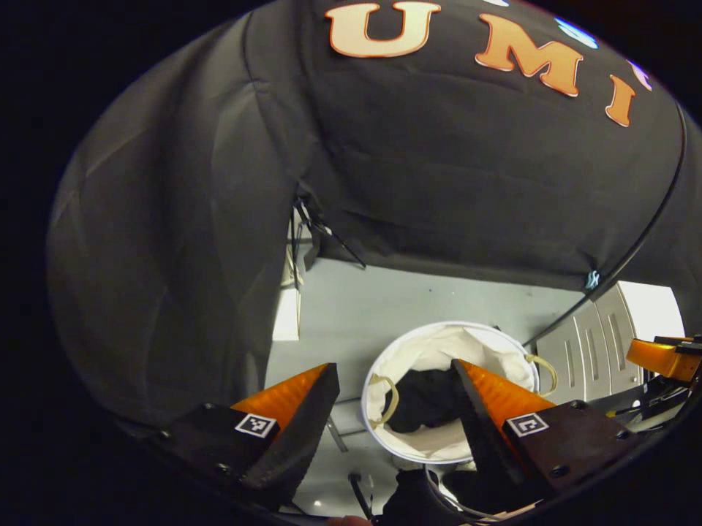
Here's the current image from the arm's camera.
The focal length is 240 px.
Q: Is point (x=537, y=378) set back farther from the camera than point (x=495, y=256)?
Options: Yes | No
A: No
Q: If you measured straight from point (x=557, y=120) to point (x=537, y=378) with a ruler, what would you get?
Options: 46.6 centimetres | 82.4 centimetres
A: 82.4 centimetres
Q: Please identify which of point (x=215, y=215) and point (x=330, y=305) is nearest the camera.
Options: point (x=330, y=305) | point (x=215, y=215)
A: point (x=215, y=215)
Q: So how far away from us is point (x=557, y=120) in this picture?
Options: 19.6 centimetres | 61.6 centimetres | 34.8 centimetres
A: 34.8 centimetres
Q: Looking at this photo, what's the depth of point (x=202, y=267)?
Options: 28.5 centimetres | 61.2 centimetres
A: 61.2 centimetres
